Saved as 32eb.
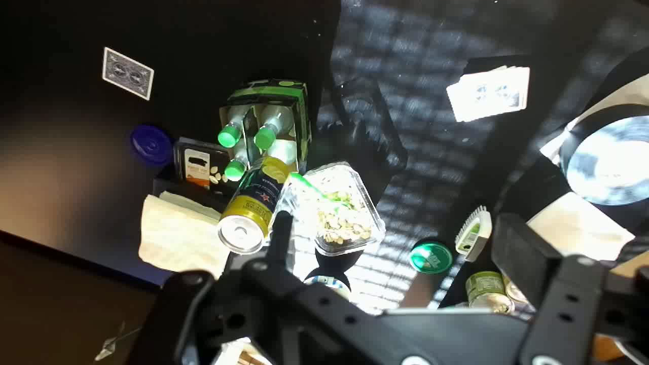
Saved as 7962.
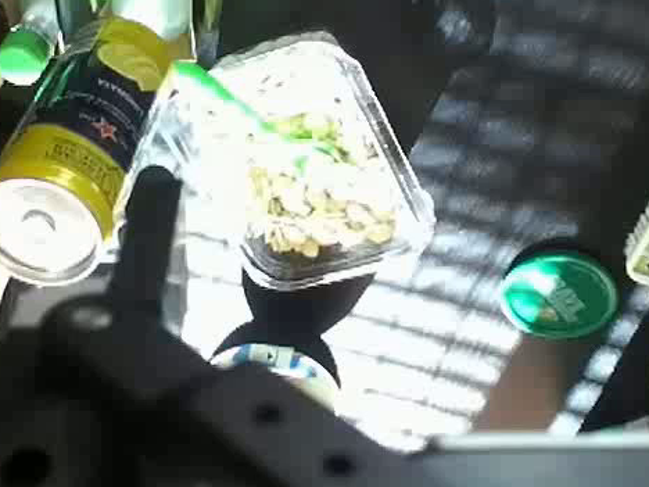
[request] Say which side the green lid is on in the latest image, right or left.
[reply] right
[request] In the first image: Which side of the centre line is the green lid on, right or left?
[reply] right
